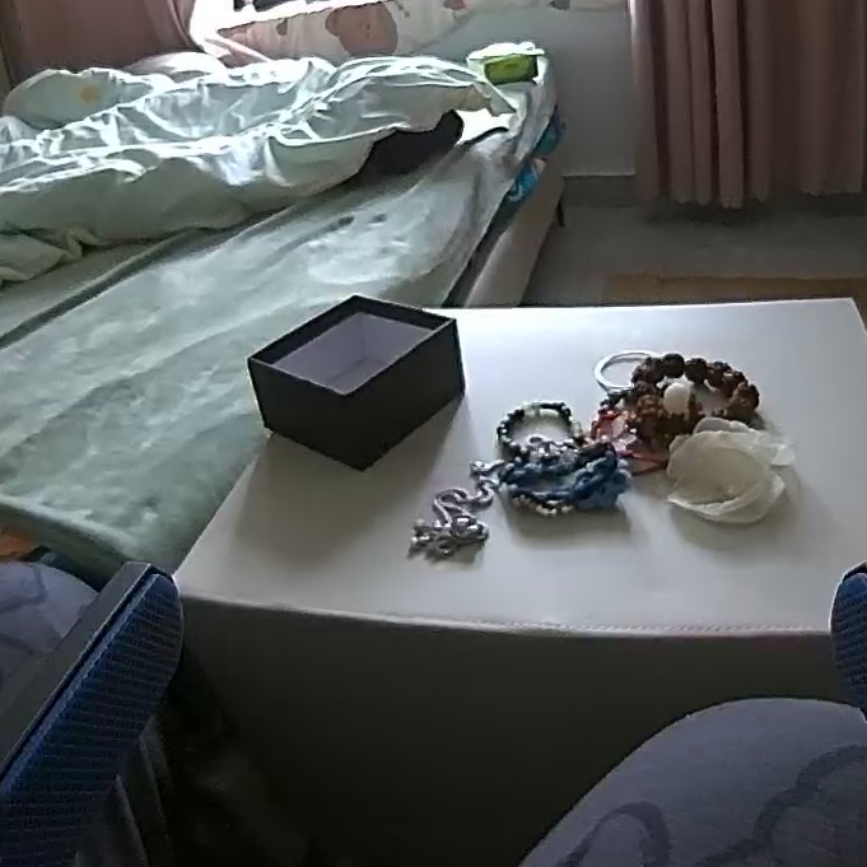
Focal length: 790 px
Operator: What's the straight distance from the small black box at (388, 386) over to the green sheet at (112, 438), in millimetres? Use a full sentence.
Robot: Going straight from the small black box at (388, 386) to the green sheet at (112, 438) covers 250 millimetres.
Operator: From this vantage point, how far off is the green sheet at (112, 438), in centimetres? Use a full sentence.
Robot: The z-distance from the camera to the green sheet at (112, 438) is 57.0 centimetres.
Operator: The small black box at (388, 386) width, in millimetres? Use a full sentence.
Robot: To fit around the small black box at (388, 386), the fingers should spread 145 millimetres.
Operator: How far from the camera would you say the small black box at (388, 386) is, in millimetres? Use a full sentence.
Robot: Relative to the camera, the small black box at (388, 386) sits at a depth of 505 millimetres.
